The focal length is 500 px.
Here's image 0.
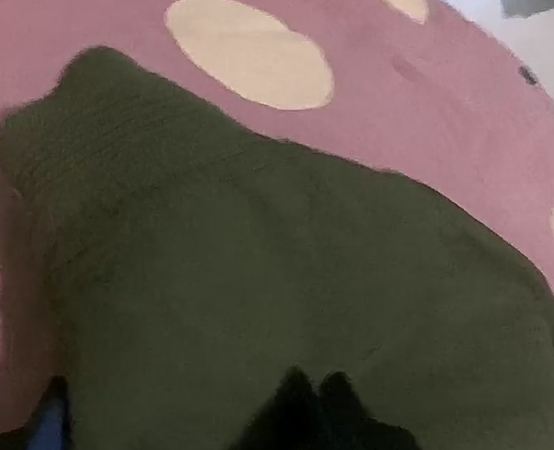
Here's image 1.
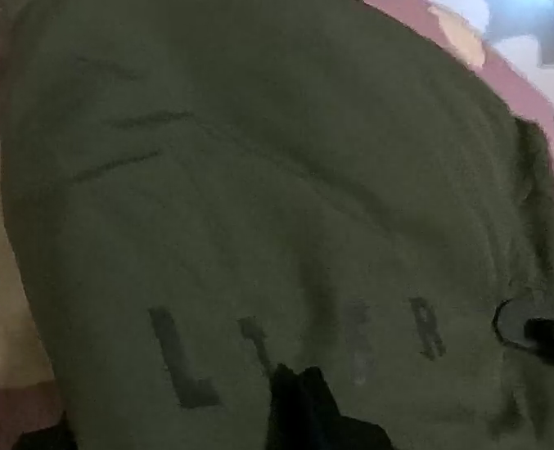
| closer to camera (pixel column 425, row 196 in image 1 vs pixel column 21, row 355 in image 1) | pixel column 21, row 355 in image 1 |
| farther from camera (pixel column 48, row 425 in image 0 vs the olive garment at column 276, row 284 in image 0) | olive garment at column 276, row 284 in image 0 |
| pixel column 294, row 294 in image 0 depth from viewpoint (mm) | 137 |
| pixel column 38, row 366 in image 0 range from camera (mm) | 123 |
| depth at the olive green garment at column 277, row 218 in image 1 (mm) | 137 |
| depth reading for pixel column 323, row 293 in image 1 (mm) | 133 |
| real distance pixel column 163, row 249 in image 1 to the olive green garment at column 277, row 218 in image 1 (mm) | 36 |
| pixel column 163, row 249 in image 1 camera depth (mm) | 114 |
